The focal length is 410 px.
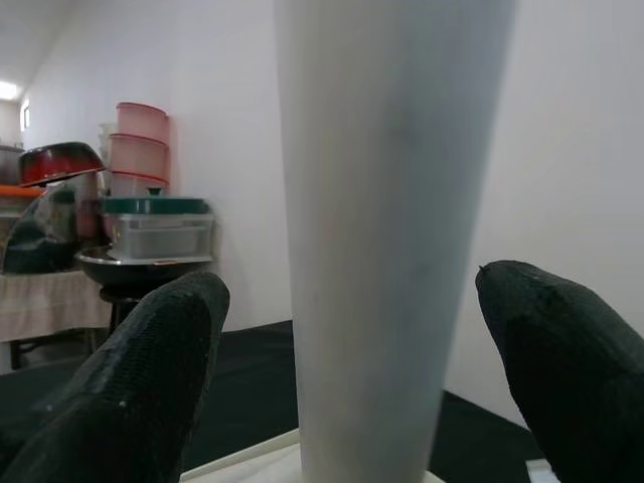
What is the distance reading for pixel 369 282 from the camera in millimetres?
74

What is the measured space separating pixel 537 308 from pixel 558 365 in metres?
0.011

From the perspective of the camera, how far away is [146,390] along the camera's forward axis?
63mm

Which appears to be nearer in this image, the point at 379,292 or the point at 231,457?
the point at 379,292

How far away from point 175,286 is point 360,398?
45 millimetres

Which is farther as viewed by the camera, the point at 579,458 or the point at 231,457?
the point at 231,457

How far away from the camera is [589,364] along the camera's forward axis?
65 millimetres

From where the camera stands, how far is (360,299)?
0.248ft

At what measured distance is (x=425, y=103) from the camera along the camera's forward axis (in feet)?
0.209

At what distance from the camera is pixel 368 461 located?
8.8 cm

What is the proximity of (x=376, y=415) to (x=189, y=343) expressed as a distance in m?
0.040

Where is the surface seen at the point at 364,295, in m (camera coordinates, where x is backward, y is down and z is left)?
(-0.075, 0.010, -0.007)

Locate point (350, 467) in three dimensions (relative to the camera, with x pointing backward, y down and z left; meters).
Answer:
(-0.089, 0.049, -0.005)

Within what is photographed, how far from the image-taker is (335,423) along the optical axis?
87 millimetres

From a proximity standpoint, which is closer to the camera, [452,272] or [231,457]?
[452,272]

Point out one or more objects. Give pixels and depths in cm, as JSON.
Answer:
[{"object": "leg", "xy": [386, 231], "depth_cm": 7.1}]

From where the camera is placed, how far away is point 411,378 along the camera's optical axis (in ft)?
0.270

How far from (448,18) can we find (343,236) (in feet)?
0.124
